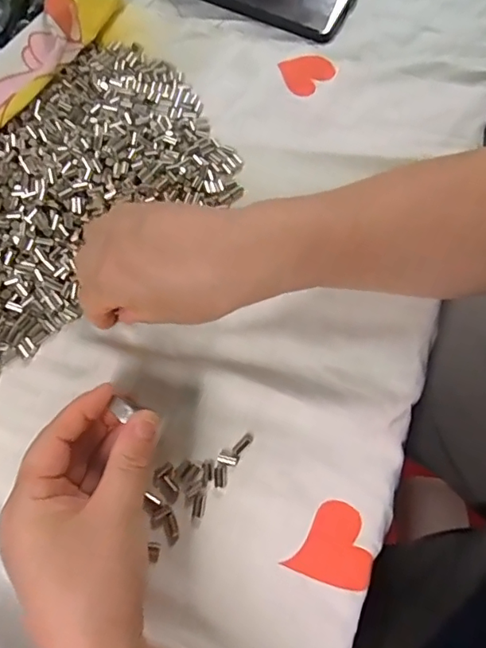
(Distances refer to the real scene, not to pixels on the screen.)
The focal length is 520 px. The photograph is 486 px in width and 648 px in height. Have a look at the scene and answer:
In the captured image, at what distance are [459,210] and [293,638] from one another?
0.805 ft

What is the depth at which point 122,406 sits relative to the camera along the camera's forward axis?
0.888 feet

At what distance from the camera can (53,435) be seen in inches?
10.01

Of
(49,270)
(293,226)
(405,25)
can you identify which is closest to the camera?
(293,226)

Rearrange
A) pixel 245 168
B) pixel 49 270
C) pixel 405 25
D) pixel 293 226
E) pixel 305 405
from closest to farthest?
1. pixel 293 226
2. pixel 305 405
3. pixel 49 270
4. pixel 245 168
5. pixel 405 25

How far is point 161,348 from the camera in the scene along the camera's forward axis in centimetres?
33.4

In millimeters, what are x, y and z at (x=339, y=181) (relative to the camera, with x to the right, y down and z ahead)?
(70, -105, 375)

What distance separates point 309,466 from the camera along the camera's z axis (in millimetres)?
305

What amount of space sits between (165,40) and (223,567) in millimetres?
410

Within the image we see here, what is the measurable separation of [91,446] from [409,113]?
1.087 ft

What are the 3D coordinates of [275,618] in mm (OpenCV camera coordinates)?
(17, 152, 281)

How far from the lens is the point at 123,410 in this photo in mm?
269

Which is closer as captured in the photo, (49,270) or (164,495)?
(164,495)

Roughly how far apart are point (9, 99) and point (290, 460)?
1.045ft

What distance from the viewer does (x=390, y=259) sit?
0.953ft

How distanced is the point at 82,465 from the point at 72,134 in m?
0.240

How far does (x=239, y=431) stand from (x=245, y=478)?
2.7 cm

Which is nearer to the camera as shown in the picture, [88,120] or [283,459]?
[283,459]

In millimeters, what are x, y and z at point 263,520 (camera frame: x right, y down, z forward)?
(11, 109, 297)

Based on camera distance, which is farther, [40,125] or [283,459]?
[40,125]

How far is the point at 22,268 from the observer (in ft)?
1.131

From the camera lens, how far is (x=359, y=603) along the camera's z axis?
28.2 centimetres

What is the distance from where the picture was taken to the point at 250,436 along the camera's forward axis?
0.313 metres
